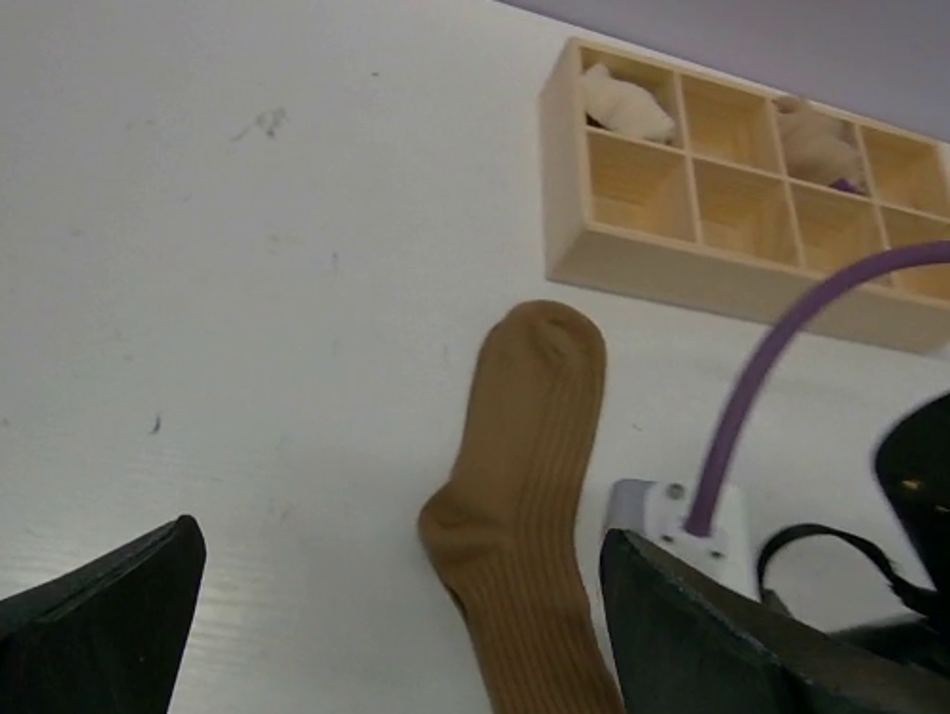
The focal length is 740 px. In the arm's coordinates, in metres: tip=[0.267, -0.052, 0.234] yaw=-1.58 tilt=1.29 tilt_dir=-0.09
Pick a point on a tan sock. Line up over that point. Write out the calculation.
Tan sock: pixel (496, 531)
Where the gripper would land: (286, 671)
Offset right in the image ≈ 0.104 m
Offset up in the image ≈ 0.076 m
Image right, in the arm's axes = (cos(yaw), sin(yaw)) = (cos(-1.58), sin(-1.58)) = (-0.009, -1.000)
Image up, in the arm's axes = (-sin(yaw), cos(yaw)) = (1.000, -0.009)
Move = offset right × image right + offset up × image up = 0.104 × (-0.009, -1.000) + 0.076 × (1.000, -0.009) = (0.075, -0.105) m
Target = tip + move = (0.267, -0.052) + (0.075, -0.105) = (0.342, -0.157) m
Length of the move = √(0.075² + (-0.105)²) = 0.129 m
Lined up to begin with (within 0.02 m)? 0.129 ≥ 0.02, so no
